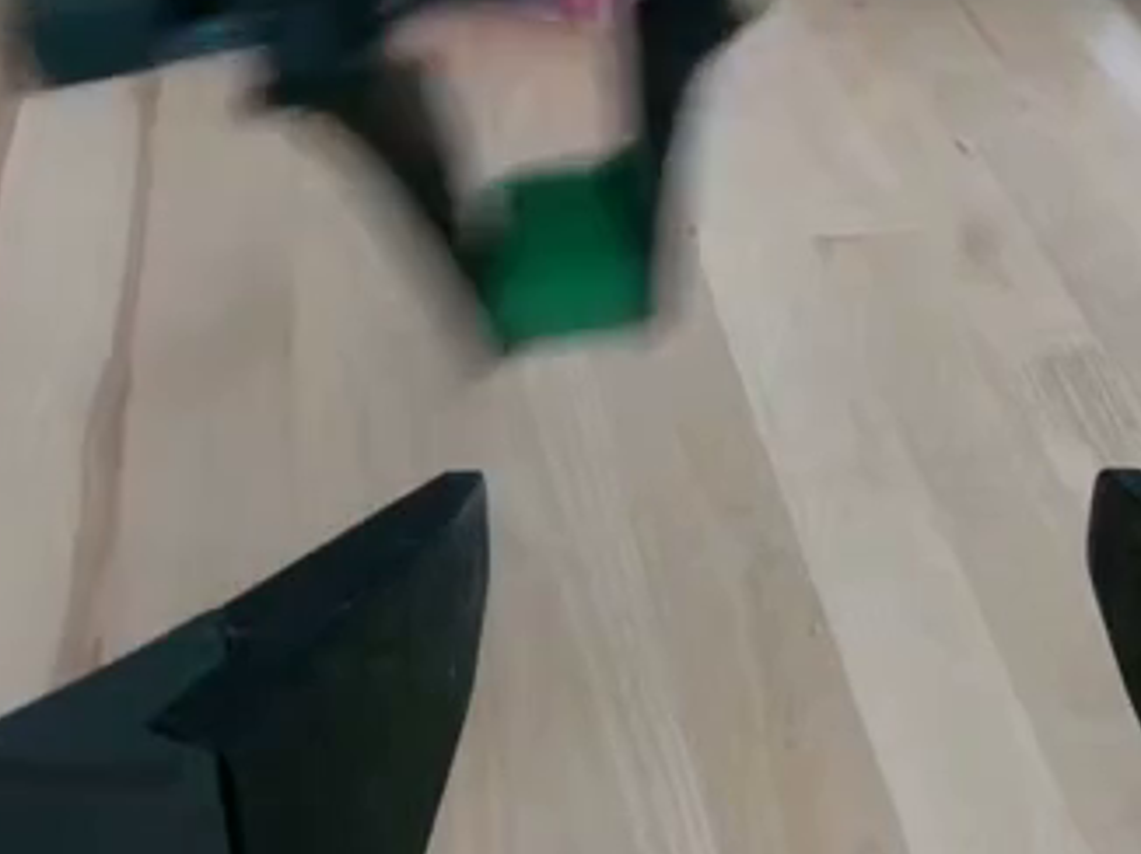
Give your best guess for how wide the green block seen at column 568, row 267 is. Measure in cm. A rough figure will do. Reply in plain English. Measured across, the green block seen at column 568, row 267 comes to 3 centimeters.
